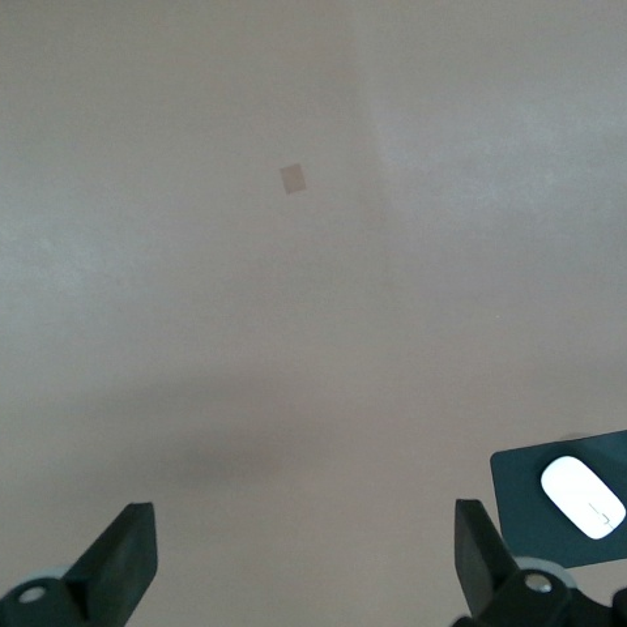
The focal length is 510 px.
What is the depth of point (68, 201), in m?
0.58
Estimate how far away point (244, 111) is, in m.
0.57
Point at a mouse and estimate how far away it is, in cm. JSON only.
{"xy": [580, 495], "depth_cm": 58.8}
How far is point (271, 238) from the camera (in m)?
0.58
